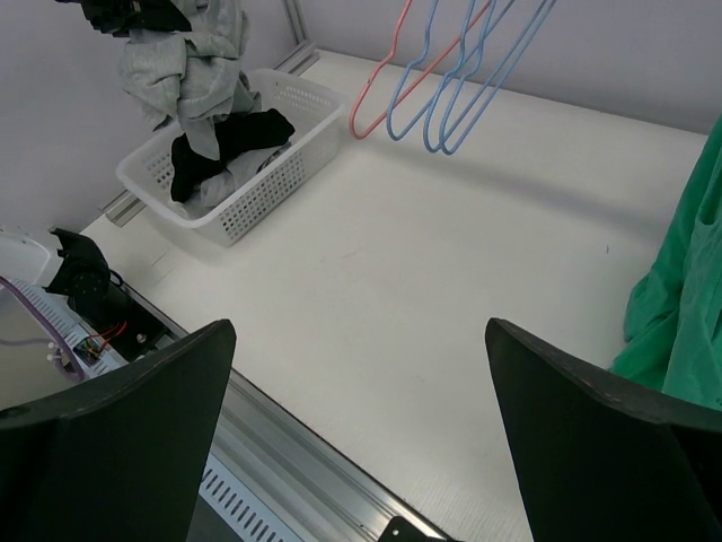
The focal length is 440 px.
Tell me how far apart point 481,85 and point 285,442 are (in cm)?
74.9

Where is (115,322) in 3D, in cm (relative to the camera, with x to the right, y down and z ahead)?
(-36.4, 6.7, 64.5)

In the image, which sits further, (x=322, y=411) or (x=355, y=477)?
(x=322, y=411)

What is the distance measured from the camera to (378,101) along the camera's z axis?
0.897 metres

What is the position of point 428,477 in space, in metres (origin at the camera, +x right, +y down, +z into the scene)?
(0.071, 0.216, 0.473)

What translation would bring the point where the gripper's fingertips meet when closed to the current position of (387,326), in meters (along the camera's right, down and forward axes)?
(0.035, 0.049, 0.440)

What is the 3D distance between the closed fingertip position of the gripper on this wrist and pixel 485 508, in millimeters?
391

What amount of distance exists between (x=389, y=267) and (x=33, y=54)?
66.8 centimetres

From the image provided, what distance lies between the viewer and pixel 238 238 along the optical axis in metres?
0.733

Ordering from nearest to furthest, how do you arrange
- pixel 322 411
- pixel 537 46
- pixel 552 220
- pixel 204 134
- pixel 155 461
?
pixel 155 461
pixel 322 411
pixel 204 134
pixel 552 220
pixel 537 46

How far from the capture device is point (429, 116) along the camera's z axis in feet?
2.679

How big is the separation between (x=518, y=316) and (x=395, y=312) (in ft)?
0.524

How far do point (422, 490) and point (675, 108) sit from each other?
71.3cm

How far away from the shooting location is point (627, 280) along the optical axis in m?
0.566

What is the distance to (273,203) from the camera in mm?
743

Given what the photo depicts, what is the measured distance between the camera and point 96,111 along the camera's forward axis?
808 millimetres

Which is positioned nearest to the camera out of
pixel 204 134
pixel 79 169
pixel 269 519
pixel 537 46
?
pixel 269 519

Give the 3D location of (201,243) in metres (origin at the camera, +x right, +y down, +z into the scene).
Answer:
(-0.274, -0.057, 0.748)

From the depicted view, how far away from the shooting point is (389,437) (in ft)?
1.655

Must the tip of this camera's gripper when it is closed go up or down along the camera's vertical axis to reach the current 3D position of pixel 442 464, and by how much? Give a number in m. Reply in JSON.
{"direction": "down", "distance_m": 0.187}

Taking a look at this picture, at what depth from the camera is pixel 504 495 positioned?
45.0 cm

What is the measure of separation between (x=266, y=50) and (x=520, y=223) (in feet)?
2.519

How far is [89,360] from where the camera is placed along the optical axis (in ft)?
2.108

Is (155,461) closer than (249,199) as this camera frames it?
Yes

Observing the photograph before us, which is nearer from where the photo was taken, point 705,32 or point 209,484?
point 209,484

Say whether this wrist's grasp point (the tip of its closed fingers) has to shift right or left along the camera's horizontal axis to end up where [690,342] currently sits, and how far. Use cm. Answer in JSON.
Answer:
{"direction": "right", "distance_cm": 21.8}

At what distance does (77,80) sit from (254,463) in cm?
72.1
